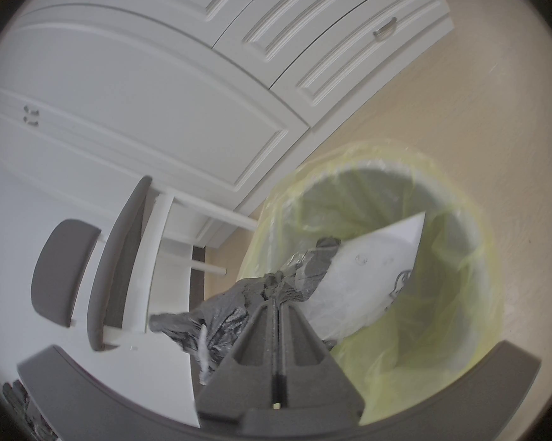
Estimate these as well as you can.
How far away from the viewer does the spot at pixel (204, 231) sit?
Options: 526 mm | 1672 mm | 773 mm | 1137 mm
773 mm
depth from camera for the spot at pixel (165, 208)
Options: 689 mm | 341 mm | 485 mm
341 mm
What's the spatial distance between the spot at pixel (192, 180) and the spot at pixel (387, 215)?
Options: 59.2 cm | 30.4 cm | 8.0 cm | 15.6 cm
59.2 cm
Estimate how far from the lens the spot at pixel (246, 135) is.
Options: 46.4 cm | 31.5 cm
46.4 cm
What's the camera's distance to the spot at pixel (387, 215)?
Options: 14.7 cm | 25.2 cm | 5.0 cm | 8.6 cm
14.7 cm
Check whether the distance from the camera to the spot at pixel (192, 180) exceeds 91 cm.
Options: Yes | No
No
